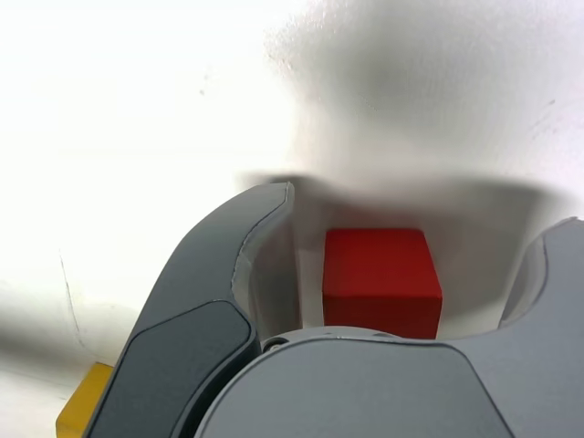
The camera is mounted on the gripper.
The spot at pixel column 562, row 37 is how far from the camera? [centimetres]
10.6 centimetres
